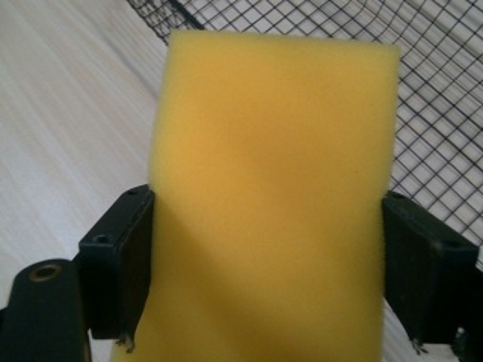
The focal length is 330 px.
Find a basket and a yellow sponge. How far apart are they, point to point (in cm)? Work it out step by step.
Basket: at (471, 168), depth: about 23.2 cm
Yellow sponge: at (275, 125), depth: about 8.3 cm
Gap in the image plane: about 16.2 cm
Depth gap = 23.2 - 8.3 = 14.9 cm
Total distance = sqrt(gap in the image plane^2 + depth gap^2) = sqrt(16.2^2 + 14.9^2) = 22.0 cm
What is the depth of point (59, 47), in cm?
27.1
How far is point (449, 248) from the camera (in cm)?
6.2
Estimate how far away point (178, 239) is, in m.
0.084
